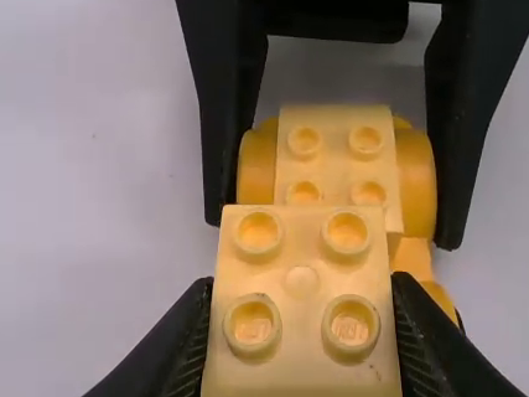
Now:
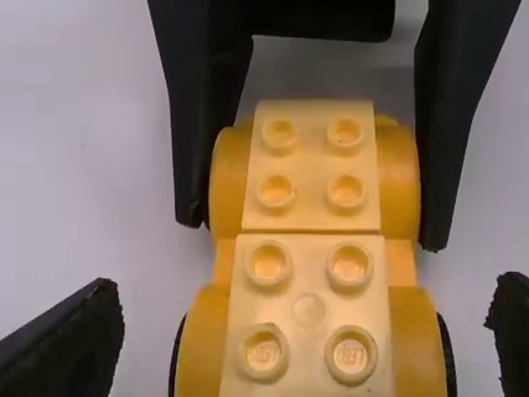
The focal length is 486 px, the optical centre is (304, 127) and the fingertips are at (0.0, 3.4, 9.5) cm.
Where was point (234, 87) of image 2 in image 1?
[252, 88]
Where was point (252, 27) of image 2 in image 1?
[268, 29]
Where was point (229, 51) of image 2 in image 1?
[251, 56]
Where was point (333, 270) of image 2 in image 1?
[329, 237]
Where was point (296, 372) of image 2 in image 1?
[289, 346]
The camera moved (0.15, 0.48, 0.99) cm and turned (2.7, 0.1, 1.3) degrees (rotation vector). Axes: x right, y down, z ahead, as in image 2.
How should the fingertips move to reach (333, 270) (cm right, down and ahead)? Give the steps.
In image 1: (329, 237)
Lens distortion: small
Without the rotation = (329, 237) rotated by (-2.7, -0.1, -1.3) degrees = (331, 261)
Shift in y = 261 - 270 = -9 px, too small to triangulate
Estimated depth ≈ 9.8 cm
Right of the camera = (x - centre x) · depth / focal length = (333 - 304) · 9.8 / 486 = 0.6 cm
Down from the camera = (y - centre y) · depth / focal length = (270 - 127) · 9.8 / 486 = 2.9 cm
From the fingertips = (right, down, depth) - fingertips = (0.6, 2.9, 9.8) - (0.0, 3.4, 9.5) = (0.6, -0.5, 0.3) cm
Between the fingers? maybe
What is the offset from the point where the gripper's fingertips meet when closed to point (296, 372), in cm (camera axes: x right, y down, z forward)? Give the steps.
In image 1: (289, 346)
Lens distortion: small
Without the rotation = (289, 346) rotated by (-2.7, -0.1, -1.3) degrees = (293, 374)
Shift in x = 293 - 296 = -3 px, too small to triangulate
Estimated depth ≈ 8.9 cm
Right of the camera = (x - centre x) · depth / focal length = (296 - 304) · 8.9 / 486 = -0.1 cm
Down from the camera = (y - centre y) · depth / focal length = (372 - 127) · 8.9 / 486 = 4.5 cm
From the fingertips = (right, down, depth) - fingertips = (-0.1, 4.5, 8.9) - (0.0, 3.4, 9.5) = (-0.1, 1.1, -0.6) cm
Between the fingers? yes
